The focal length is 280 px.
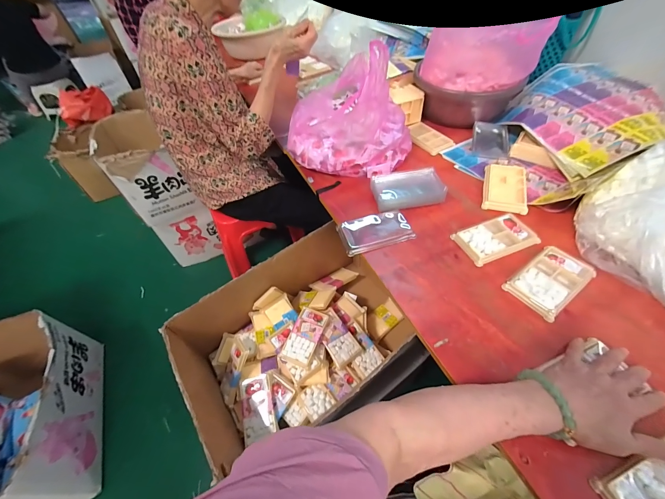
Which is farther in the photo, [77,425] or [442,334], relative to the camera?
[77,425]

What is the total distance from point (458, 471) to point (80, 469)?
3.414ft

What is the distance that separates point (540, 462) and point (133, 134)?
64.34 inches

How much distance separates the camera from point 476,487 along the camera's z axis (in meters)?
0.400

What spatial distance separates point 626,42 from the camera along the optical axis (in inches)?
29.63

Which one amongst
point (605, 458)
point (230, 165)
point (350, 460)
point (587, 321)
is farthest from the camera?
point (230, 165)

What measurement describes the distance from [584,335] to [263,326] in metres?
0.638

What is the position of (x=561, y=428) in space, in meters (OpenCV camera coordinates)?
(0.237, 0.186, 0.293)

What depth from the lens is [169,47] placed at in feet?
1.947

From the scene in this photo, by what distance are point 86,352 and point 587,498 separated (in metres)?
1.360

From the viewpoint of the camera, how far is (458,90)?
2.323 feet

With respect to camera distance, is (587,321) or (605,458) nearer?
(605,458)

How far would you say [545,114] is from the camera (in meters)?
0.665

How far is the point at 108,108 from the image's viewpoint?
6.185ft

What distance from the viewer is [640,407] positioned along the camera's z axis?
32.1 cm

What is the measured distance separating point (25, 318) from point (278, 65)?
1213mm

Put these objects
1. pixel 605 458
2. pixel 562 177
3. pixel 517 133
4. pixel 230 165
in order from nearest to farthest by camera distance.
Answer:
pixel 605 458 → pixel 562 177 → pixel 517 133 → pixel 230 165

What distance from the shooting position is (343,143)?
631 millimetres

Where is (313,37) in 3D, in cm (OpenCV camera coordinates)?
(-4.4, -48.4, 64.6)

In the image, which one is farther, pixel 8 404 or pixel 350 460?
pixel 8 404

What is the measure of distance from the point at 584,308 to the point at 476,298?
0.153m

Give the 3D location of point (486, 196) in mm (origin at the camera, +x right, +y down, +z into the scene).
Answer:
(321, -110, 589)

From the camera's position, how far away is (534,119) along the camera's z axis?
669mm
